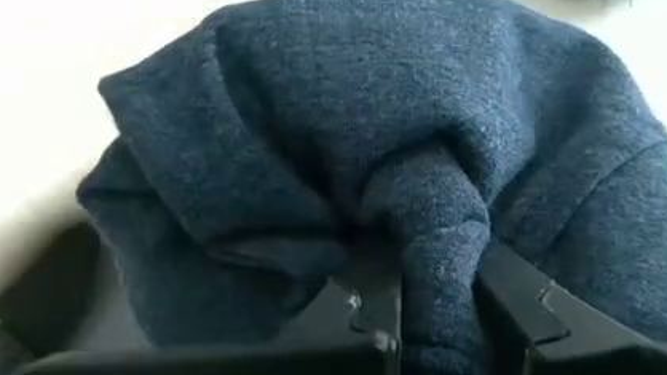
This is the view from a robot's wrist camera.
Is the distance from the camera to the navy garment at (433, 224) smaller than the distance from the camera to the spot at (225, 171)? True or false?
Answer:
true
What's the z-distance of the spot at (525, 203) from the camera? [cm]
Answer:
10 cm
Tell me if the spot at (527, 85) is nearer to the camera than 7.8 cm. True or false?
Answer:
false
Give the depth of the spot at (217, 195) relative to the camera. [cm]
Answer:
11 cm
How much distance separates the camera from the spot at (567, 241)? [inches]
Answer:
4 in
